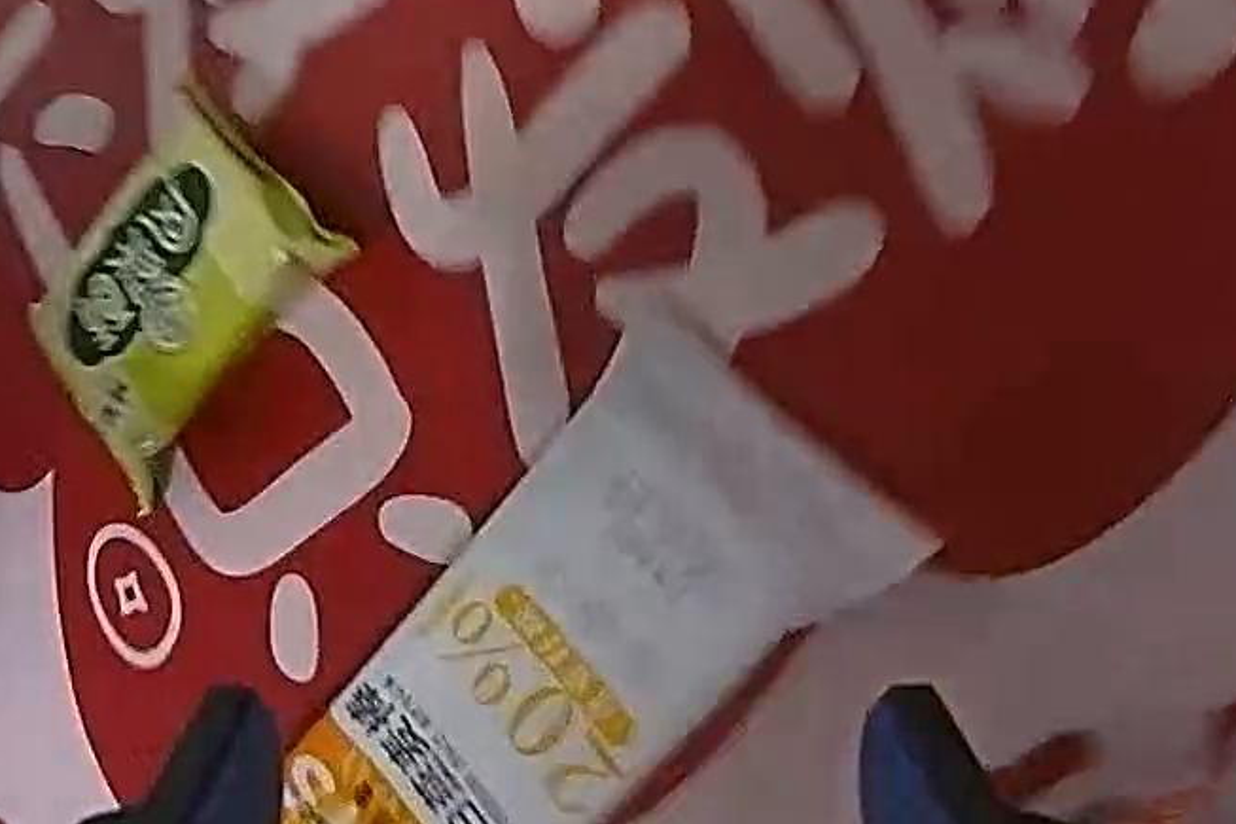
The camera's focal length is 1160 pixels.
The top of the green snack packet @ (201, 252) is 1.8 cm above the work surface.
